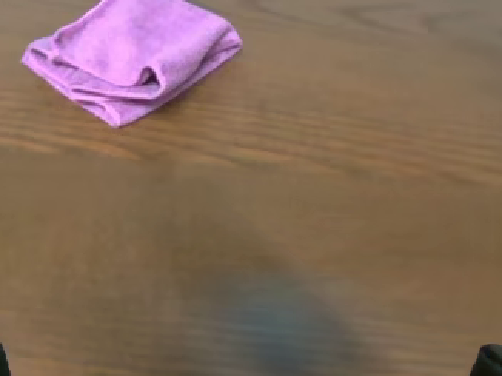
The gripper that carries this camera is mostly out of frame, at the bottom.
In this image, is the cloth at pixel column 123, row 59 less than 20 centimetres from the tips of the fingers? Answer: No.
